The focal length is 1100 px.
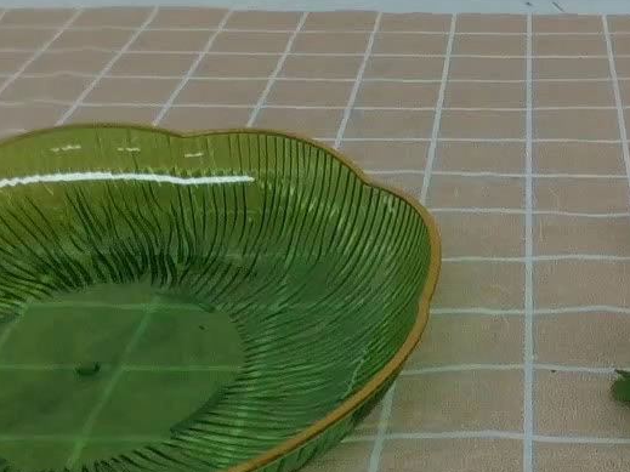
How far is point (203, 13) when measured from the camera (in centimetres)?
74.6

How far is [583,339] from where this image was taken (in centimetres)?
38.6

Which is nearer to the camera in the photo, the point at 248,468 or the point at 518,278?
the point at 248,468

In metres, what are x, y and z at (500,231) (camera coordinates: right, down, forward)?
(0.078, -0.003, 0.462)

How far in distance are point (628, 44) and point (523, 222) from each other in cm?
23.6

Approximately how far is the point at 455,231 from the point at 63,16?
15.16 inches

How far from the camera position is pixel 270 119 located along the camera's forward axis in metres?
0.59

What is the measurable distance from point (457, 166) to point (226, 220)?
0.12 m

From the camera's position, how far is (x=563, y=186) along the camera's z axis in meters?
0.49

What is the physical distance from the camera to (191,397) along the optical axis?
0.38 metres

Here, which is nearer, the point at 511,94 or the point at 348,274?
the point at 348,274

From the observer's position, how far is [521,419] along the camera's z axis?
1.145 feet

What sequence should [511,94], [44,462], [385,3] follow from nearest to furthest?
[44,462] → [511,94] → [385,3]

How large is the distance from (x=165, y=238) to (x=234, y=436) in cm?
12.3

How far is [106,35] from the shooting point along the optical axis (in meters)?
0.72

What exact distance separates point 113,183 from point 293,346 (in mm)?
116

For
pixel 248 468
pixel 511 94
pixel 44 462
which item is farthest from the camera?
pixel 511 94

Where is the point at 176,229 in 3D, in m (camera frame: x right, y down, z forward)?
(-0.054, -0.002, 0.459)

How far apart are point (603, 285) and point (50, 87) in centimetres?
35.5

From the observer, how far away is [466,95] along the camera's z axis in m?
0.60

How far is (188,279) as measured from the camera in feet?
1.46

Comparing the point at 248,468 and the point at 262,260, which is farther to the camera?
the point at 262,260

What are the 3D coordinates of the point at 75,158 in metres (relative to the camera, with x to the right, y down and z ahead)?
(-0.094, -0.030, 0.471)
